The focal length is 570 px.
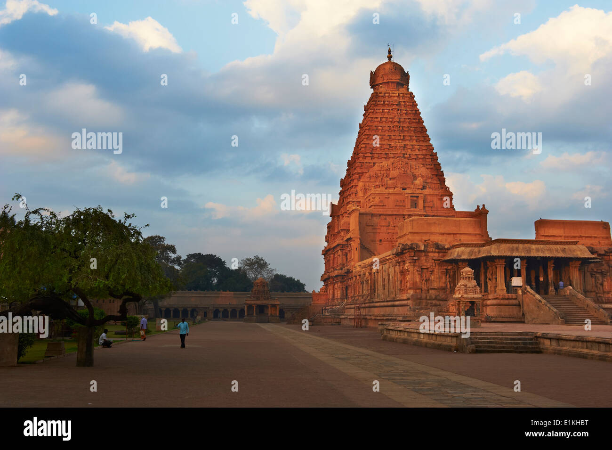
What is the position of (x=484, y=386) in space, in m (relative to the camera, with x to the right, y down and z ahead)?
(4.42, 4.00, 14.27)

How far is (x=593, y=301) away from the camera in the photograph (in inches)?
2014

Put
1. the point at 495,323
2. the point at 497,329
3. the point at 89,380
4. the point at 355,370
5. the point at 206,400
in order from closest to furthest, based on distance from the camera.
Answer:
the point at 206,400
the point at 89,380
the point at 355,370
the point at 497,329
the point at 495,323

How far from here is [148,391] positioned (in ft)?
43.0

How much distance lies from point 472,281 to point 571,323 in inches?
316

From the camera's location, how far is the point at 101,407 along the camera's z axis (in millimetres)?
10648

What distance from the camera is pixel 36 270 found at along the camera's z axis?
684 inches

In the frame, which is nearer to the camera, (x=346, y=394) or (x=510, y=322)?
(x=346, y=394)

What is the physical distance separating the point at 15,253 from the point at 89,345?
3.81 m

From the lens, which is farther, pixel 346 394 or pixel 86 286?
pixel 86 286

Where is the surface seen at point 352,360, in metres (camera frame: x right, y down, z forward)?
(1.72, 5.04, 21.38)

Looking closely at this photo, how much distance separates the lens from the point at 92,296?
19781mm

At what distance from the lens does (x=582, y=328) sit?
114 feet

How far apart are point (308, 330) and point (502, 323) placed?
65.5ft

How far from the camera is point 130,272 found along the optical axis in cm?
1736

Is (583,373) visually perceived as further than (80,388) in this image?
Yes

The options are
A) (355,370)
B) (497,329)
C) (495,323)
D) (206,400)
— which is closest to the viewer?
(206,400)

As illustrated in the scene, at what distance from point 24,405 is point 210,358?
11.9 meters

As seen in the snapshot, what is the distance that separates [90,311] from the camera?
61.6 feet

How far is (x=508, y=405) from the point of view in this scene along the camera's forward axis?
1139 centimetres

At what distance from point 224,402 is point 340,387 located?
345 cm
